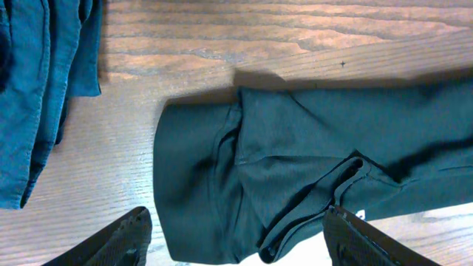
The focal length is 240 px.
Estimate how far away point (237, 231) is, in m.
0.261
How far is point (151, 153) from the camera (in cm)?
24.6
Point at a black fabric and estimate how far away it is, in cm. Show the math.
Location: (268, 157)
Endpoints: (311, 90), (317, 232)
Apparent size = √((317 - 311)² + (232 - 90)²) = 142 px
Real size ≈ 15.5 cm
Depth = focal length × real size / apparent size = 240 × 15.5 / 142 = 26.2 cm
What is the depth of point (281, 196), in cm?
25.5
